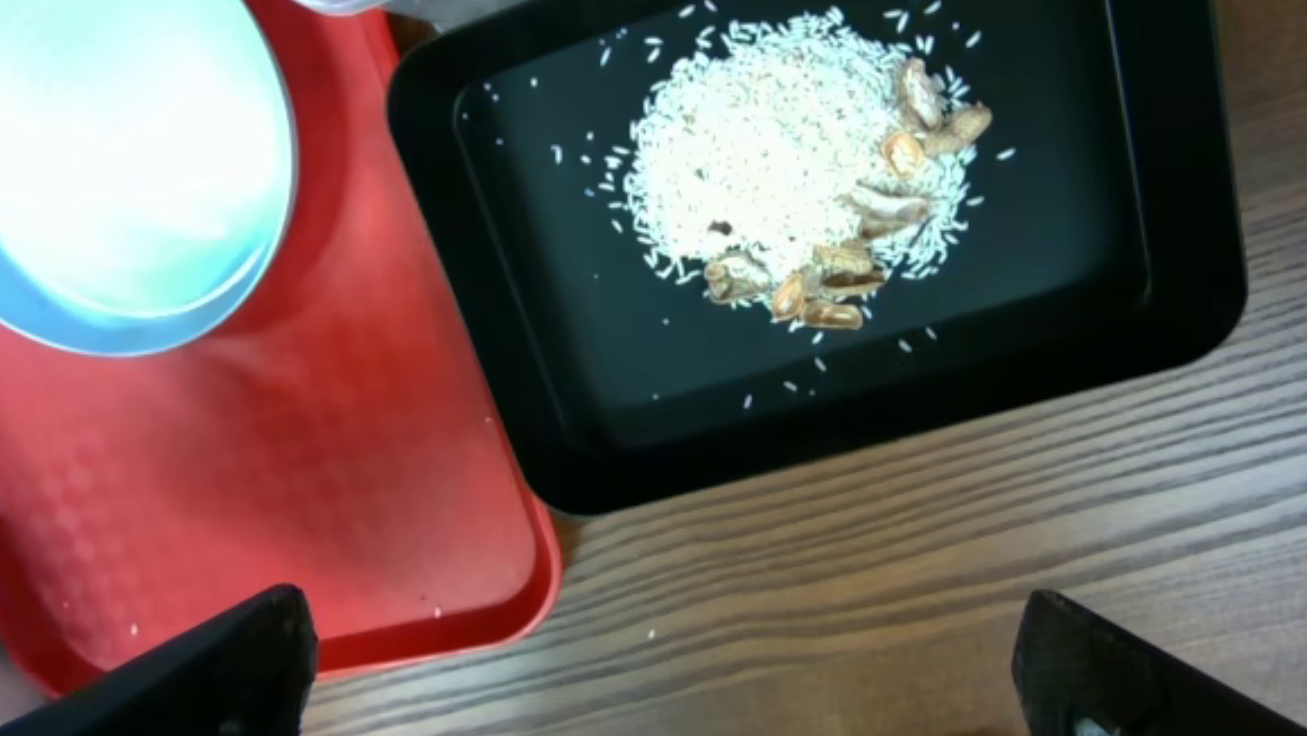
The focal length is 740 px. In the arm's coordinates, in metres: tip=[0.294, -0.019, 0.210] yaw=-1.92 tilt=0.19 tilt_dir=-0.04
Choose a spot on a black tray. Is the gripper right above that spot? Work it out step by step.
Black tray: pixel (1084, 296)
Spot straight below the gripper: (697, 313)
Error right in the image ≈ 0.153 m
Error up in the image ≈ 0.010 m
Image right, in the arm's axes = (cos(yaw), sin(yaw)) = (cos(-1.92), sin(-1.92)) = (-0.342, -0.940)
Image up, in the arm's axes = (-sin(yaw), cos(yaw)) = (0.940, -0.342)
Move = error right × image right + error up × image up = 0.153 × (-0.342, -0.940) + 0.010 × (0.940, -0.342) = (-0.043, -0.147) m
Goal = tip + move = (0.294, -0.019) + (-0.043, -0.147) = (0.251, -0.166) m
Length of the move = √((-0.043)² + (-0.147)²) = 0.153 m
Lined up (within 0.02 m)? 0.153 ≥ 0.02, so no
